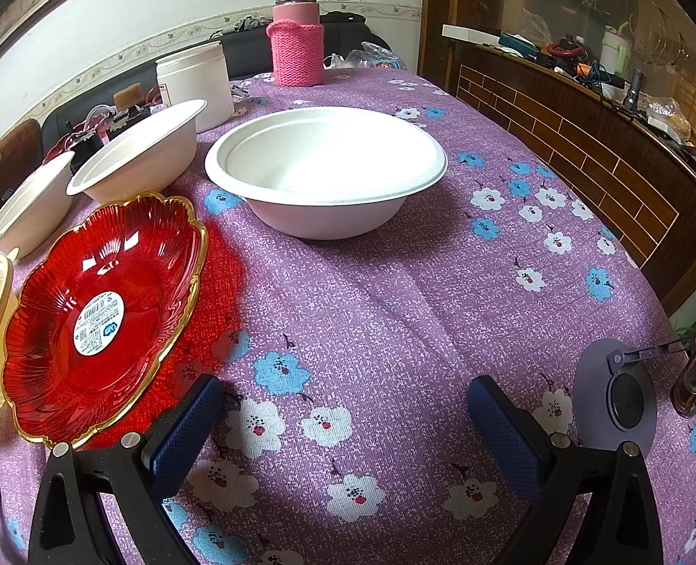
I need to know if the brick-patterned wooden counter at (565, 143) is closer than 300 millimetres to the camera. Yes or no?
no
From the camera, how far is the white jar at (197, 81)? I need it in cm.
23.4 centimetres from the camera.
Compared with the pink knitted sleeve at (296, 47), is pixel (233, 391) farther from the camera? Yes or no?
no
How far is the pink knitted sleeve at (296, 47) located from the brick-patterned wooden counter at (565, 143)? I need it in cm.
They're about 71.2 centimetres apart.
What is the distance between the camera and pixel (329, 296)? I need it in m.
0.132 metres, roughly.
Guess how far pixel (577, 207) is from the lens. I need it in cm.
Depth: 17.7 centimetres.
